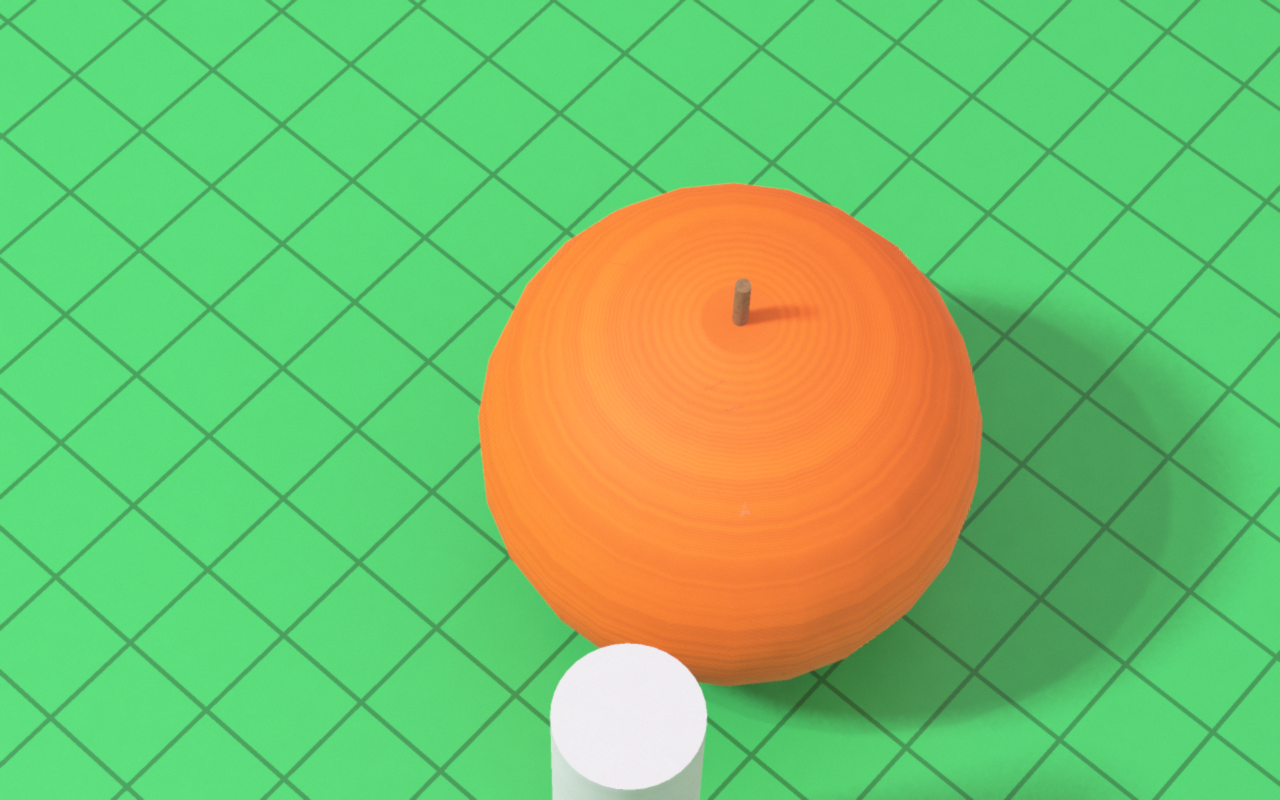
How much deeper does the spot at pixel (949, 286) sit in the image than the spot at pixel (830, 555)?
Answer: 3.6 inches
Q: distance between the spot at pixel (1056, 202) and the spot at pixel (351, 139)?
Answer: 5.2 inches
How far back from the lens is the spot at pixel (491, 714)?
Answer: 19.5 inches
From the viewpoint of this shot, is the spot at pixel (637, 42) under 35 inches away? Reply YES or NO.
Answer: YES
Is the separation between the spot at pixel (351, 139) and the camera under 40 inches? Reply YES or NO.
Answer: YES
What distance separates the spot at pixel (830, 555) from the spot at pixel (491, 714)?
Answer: 3.1 inches
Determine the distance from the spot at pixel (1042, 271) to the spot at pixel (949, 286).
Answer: 0.7 inches
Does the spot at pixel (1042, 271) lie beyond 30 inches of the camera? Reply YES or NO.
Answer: NO
